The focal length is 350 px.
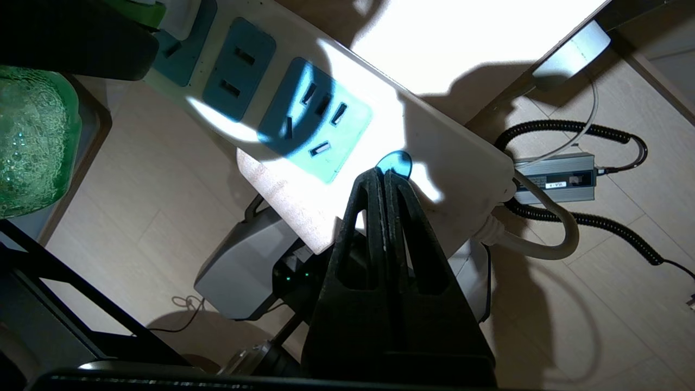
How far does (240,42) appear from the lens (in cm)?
13.4

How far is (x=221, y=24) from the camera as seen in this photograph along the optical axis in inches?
5.25

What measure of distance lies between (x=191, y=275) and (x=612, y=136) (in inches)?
46.89

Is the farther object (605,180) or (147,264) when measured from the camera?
(147,264)

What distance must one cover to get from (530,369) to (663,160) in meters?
0.606

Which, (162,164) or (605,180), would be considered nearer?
(605,180)

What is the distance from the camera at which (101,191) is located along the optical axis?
1145 mm

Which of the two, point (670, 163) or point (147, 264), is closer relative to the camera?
point (670, 163)

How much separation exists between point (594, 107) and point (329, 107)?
83.0 cm

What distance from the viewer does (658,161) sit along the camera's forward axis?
2.421ft

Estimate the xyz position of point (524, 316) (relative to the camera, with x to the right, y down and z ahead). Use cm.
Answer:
(45.1, 30.7, 91.2)

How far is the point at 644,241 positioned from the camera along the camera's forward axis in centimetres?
78.4

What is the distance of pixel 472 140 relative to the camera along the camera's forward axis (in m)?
0.131

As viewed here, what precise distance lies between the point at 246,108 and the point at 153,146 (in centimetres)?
104.5

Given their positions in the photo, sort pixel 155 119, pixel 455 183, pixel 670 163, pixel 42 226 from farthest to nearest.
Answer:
pixel 42 226, pixel 155 119, pixel 670 163, pixel 455 183

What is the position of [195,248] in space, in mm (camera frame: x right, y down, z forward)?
(-480, 155, 1081)

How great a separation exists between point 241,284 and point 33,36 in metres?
0.776

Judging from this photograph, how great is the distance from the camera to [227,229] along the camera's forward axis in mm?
1021

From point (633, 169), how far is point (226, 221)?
101.0 centimetres

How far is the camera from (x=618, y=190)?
773 millimetres

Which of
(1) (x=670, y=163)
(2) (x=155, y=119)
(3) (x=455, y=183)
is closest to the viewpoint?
(3) (x=455, y=183)

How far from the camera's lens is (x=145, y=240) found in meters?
1.140

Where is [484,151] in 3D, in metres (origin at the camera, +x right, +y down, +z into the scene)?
(0.050, -0.017, 0.131)
